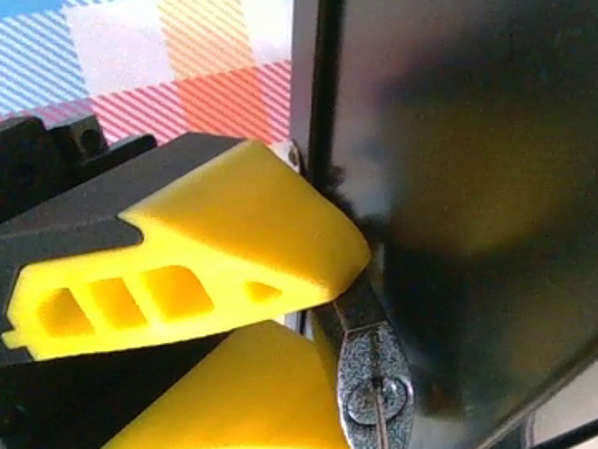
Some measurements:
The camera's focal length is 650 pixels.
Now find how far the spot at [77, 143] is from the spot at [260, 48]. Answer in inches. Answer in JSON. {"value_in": 23.1}
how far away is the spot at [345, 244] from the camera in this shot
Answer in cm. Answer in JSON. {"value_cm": 12.0}
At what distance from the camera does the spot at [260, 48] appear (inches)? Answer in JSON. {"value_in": 28.8}
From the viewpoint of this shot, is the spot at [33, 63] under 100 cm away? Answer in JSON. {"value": true}
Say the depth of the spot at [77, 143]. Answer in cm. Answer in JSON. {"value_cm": 17.2}
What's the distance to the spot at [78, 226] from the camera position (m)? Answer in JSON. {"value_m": 0.116}
